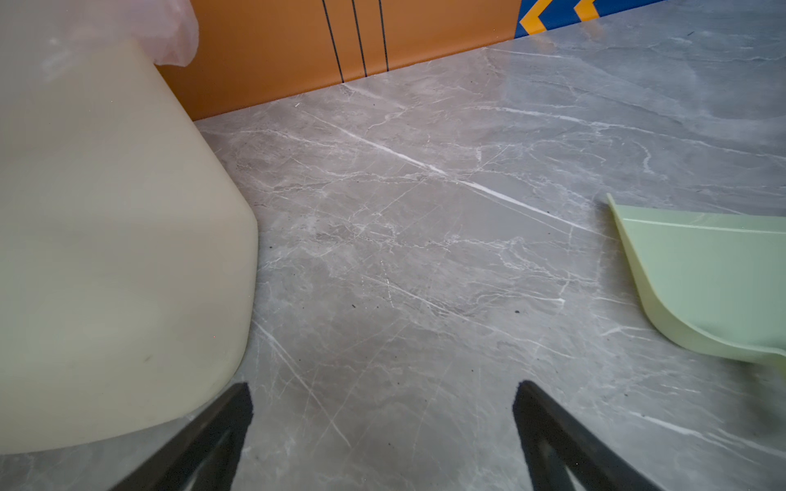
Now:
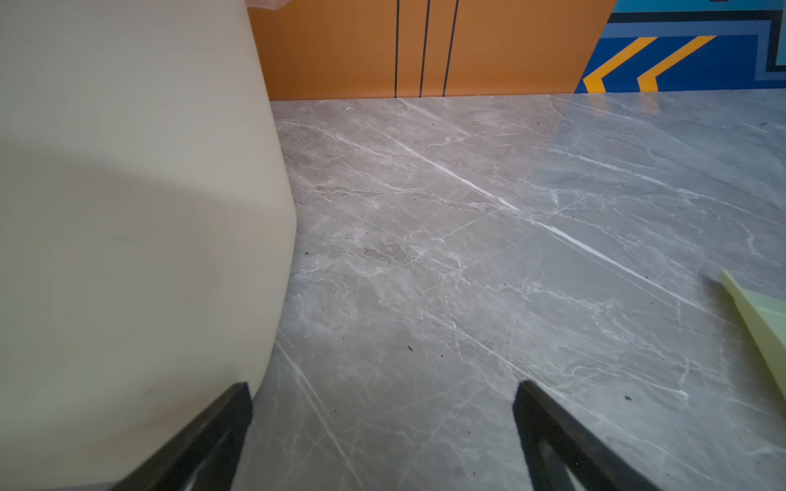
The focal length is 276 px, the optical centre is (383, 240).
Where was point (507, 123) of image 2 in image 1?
[442, 88]
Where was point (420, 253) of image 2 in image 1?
[362, 229]
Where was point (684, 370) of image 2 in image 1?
[565, 282]
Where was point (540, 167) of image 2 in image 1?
[468, 128]
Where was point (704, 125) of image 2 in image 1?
[630, 48]
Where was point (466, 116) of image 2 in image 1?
[404, 89]
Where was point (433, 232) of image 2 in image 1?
[372, 208]
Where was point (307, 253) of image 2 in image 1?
[271, 247]
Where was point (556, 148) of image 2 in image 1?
[486, 104]
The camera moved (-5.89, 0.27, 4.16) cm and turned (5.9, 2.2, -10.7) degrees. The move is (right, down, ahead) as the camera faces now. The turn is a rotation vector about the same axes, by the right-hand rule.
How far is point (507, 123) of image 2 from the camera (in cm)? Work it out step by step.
In image 1: (442, 88)
Lens distortion: small, but non-square pixels can throw off triangulation
Estimated depth ~ 33.6 cm
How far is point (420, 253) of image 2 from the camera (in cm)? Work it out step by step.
In image 1: (362, 229)
Lens distortion: small
Corrected for the turn = (362, 229) rotated by (-5.9, -2.2, 10.7) degrees = (351, 253)
Disparity in x = 351 - 420 = -69 px
Pixels from centre = 351 - 383 = -32 px
Depth = (focal length * move right - pixels from centre * move ahead) / disparity = (276 * (-5.89) - (-32) * 4.16) / (-69) = (-1625.64 - (-133.12)) / (-69) = -1492.52 / (-69) = 21.6 cm
